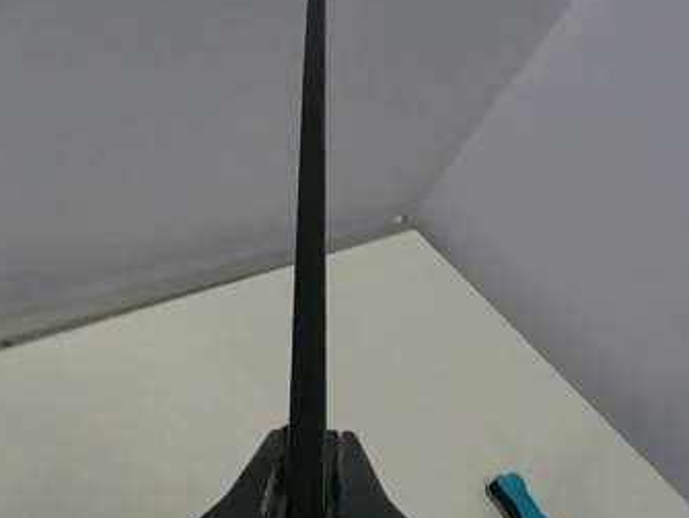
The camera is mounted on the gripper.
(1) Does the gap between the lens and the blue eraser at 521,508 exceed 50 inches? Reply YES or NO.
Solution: NO
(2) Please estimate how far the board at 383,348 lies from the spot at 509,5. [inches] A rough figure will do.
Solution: 15
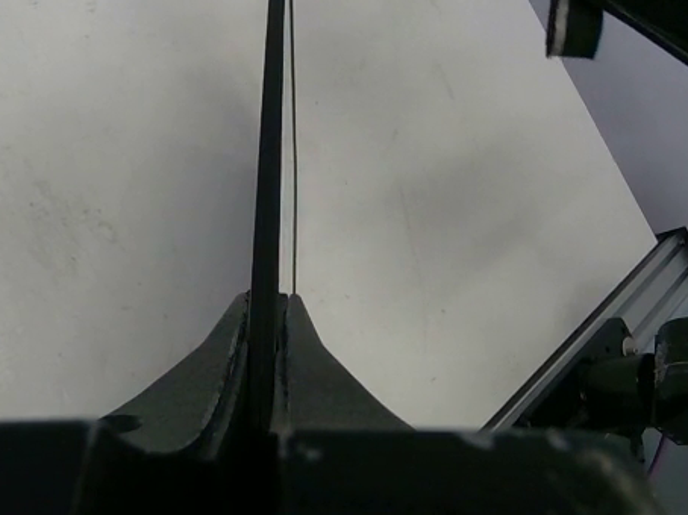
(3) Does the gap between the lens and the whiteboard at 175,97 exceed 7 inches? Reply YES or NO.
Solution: YES
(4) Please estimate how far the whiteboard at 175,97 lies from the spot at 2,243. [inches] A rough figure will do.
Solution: 6
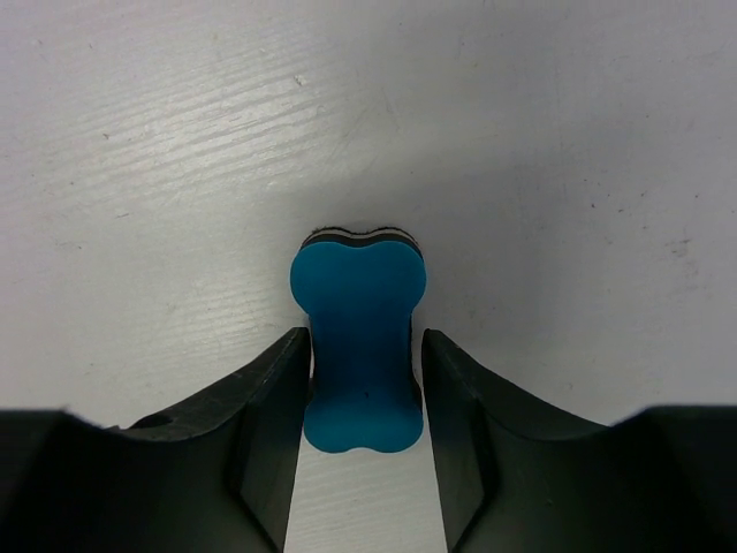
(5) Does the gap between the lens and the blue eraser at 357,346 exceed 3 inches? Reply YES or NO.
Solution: YES
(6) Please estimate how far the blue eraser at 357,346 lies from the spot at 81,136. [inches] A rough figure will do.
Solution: 4
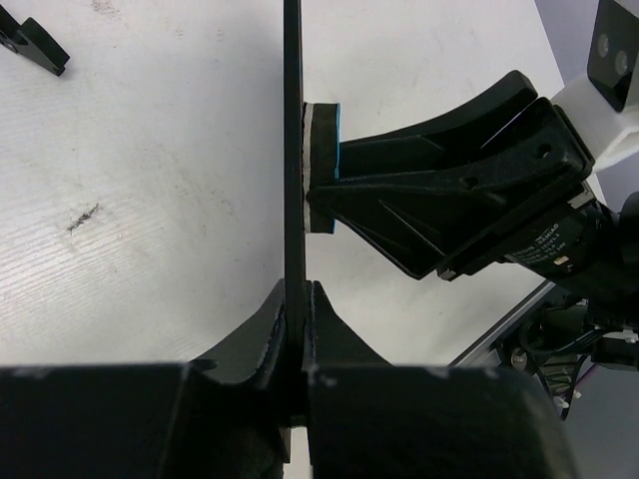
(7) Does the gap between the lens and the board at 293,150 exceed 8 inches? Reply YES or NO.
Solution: NO
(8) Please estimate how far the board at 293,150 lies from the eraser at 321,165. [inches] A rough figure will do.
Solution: 3
